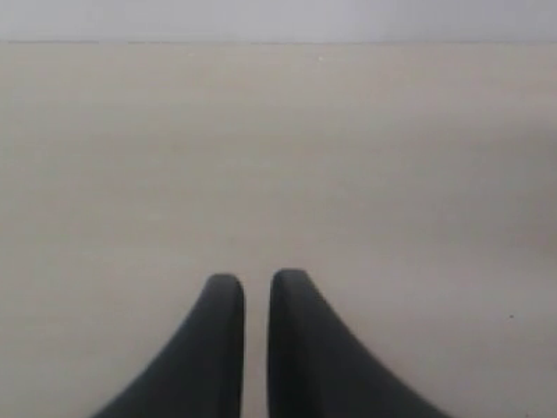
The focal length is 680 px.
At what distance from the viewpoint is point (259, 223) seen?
446 mm

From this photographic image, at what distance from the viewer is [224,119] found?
1.836ft

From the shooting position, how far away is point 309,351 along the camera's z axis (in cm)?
9.5

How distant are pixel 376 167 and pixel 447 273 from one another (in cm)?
11.6

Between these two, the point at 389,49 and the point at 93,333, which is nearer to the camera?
the point at 93,333

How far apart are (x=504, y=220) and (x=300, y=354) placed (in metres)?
0.385

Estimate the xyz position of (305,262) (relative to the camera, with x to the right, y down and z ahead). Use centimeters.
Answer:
(1.6, 3.2, 41.8)

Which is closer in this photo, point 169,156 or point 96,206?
point 96,206

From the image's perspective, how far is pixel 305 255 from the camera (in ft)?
1.387

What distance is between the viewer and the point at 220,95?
595 millimetres

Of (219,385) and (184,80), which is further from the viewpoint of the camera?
(184,80)

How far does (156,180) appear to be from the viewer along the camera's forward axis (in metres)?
0.485

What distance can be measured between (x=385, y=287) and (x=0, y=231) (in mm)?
244

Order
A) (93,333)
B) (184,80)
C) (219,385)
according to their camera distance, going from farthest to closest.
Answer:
(184,80)
(93,333)
(219,385)

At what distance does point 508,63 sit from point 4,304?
1.605ft

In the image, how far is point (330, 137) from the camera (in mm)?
536

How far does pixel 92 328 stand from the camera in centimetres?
37.5

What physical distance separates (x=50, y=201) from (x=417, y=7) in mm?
401

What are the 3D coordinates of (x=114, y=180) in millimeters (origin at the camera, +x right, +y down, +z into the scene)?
(-116, -20, 484)

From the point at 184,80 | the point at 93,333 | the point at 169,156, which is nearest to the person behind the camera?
the point at 93,333

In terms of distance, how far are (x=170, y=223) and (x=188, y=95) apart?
184mm

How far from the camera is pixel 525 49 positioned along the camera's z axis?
67.4 cm

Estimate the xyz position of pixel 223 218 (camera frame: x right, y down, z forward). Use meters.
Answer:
(-0.036, 0.006, 0.451)
